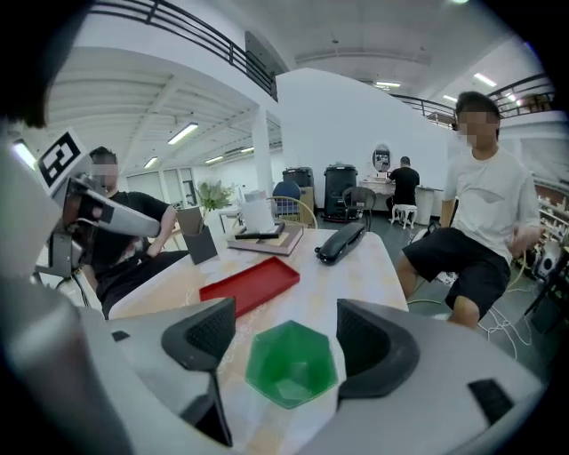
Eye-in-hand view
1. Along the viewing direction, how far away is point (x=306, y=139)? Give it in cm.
256 centimetres
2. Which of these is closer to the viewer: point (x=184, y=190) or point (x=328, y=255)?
point (x=328, y=255)
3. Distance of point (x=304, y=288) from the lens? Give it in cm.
25 centimetres
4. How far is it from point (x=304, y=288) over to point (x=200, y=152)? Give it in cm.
537 centimetres
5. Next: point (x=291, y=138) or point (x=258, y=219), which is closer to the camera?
point (x=258, y=219)
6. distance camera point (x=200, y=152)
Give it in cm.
375 centimetres
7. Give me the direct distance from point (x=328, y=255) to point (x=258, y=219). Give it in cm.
24 centimetres
